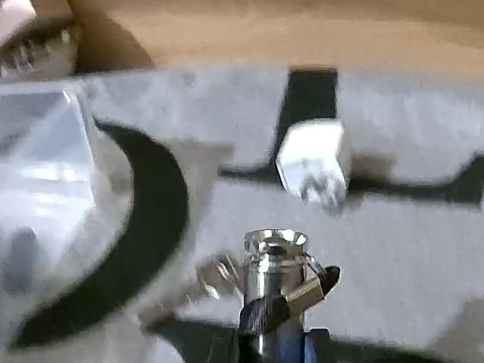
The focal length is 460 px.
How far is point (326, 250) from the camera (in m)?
0.241
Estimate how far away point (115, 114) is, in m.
0.347
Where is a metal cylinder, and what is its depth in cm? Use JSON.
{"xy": [276, 264], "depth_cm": 12.2}
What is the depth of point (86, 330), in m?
0.210
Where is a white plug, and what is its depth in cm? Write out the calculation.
Position in the image: (314, 159)
Edge pixels: (308, 202), (319, 119)
Span in pixels = √((319 − 308)² + (202 − 119)²) = 84 px
Actual span ≈ 4.9 cm
Distance = focal length × actual span / span in pixels = 460 × 4.9 / 84 = 26.8 cm
